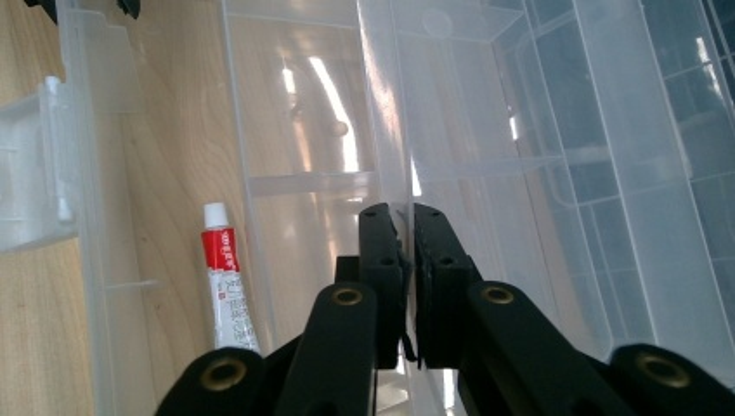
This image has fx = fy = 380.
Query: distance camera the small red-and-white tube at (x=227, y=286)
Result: It's 238 mm away.
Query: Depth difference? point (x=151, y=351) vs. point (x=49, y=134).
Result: Roughly 79 mm.
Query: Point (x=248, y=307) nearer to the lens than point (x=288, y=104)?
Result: Yes
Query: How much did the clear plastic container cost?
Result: The photo can't tell us what the container cost.
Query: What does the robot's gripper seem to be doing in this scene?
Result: Gripping a clear plastic container
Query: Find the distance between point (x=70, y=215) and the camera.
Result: Around 150 mm.
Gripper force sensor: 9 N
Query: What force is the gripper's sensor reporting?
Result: The gripper's force sensor reports 9 N.
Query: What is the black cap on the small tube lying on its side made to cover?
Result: The tube's cap is white, not black.
